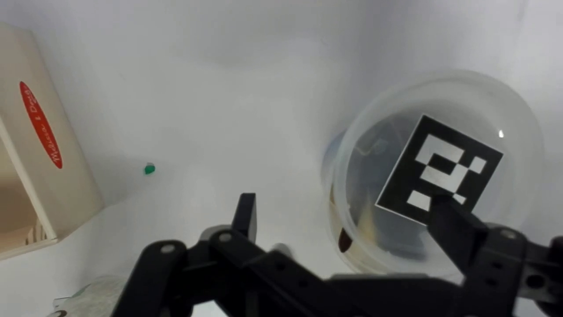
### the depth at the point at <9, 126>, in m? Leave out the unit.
0.18

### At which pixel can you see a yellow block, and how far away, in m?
not found

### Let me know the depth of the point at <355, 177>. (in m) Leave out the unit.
0.18

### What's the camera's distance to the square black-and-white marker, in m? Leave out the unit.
0.18

